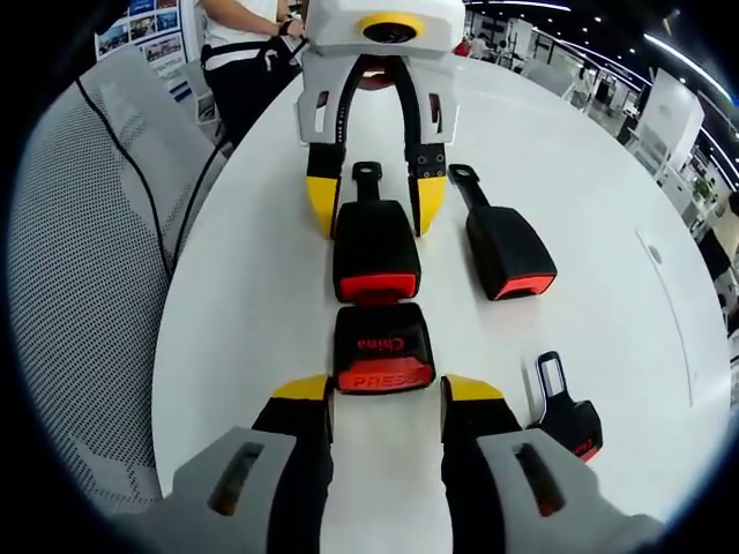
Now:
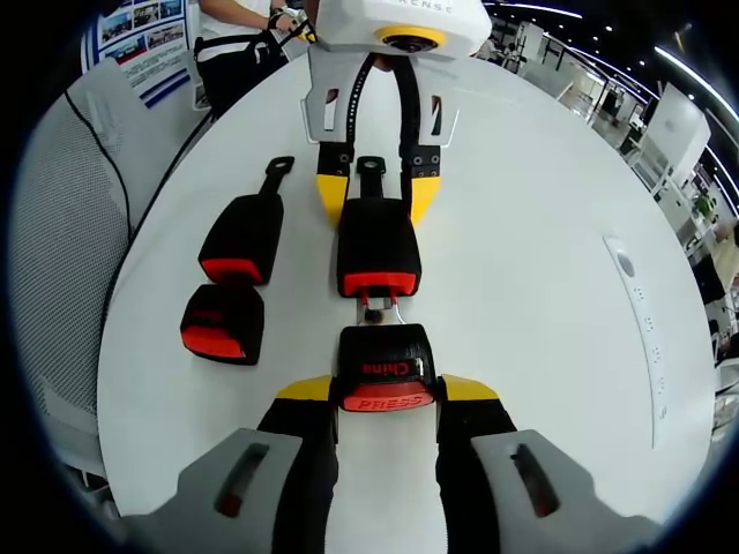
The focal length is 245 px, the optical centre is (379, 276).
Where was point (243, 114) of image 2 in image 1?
[281, 118]
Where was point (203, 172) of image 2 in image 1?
[261, 175]
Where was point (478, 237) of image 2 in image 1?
[558, 238]
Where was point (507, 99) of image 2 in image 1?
[527, 104]
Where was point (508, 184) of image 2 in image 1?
[561, 189]
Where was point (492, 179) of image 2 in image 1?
[549, 185]
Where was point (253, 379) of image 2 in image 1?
[418, 396]
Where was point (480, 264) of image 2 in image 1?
[566, 262]
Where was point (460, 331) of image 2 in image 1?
[568, 318]
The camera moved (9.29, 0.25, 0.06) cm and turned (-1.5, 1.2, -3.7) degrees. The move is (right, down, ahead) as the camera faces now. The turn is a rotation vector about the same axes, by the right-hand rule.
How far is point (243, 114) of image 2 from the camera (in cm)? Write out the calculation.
Same point in image 1: (281, 118)
Lens distortion: too large to triangulate
Depth ~ 32.7 cm
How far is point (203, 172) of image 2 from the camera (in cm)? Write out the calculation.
Same point in image 1: (261, 175)
Lens distortion: too large to triangulate
Depth ~ 23.2 cm
